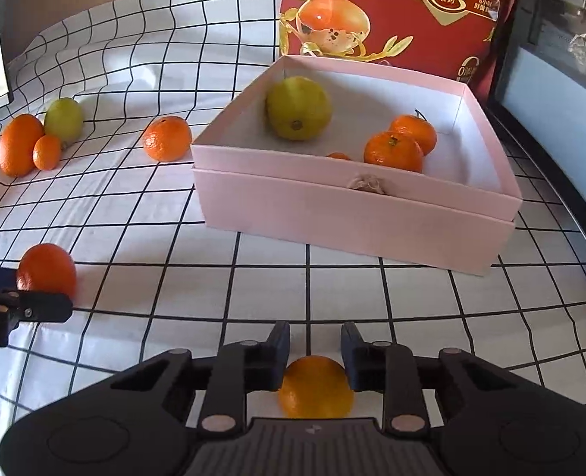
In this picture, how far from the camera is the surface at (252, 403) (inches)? About 5.5 inches
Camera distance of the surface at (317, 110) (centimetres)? About 26.4 centimetres
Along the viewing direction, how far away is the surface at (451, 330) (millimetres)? About 166 millimetres
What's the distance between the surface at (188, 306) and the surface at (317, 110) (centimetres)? About 19.1 centimetres
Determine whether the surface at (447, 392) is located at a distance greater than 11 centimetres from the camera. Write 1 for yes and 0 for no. 0
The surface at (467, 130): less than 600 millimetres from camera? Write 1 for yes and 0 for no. 1
